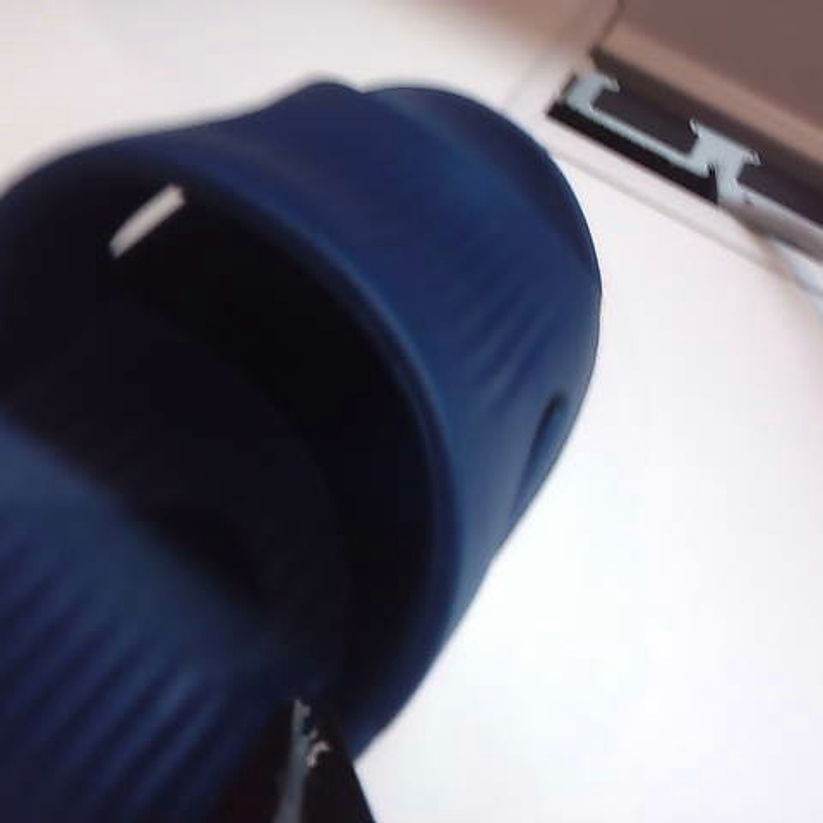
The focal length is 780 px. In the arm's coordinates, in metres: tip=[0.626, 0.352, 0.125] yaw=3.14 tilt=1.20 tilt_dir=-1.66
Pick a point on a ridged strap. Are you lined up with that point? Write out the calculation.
Ridged strap: pixel (388, 343)
Where the gripper would land if lowered vertically: (256, 807)
Error right in the image ~ 0.006 m
Error up in the image ~ 0.048 m
Image right, in the arm's axes = (cos(yaw), sin(yaw)) = (cos(3.14), sin(3.14)) = (-1.000, 0.002)
Image up, in the arm's axes = (-sin(yaw), cos(yaw)) = (-0.002, -1.000)
Move = error right * image right + error up * image up = 0.006 * (-1.000, 0.002) + 0.048 * (-0.002, -1.000) = (-0.006, -0.048) m
New position = tip + move = (0.626, 0.352) + (-0.006, -0.048) = (0.620, 0.304) m
Length of the move = sqrt((-0.006)**2 + (-0.048)**2) = 0.048 m
Lined up (within 0.02 m)? 0.048 >= 0.02, so no
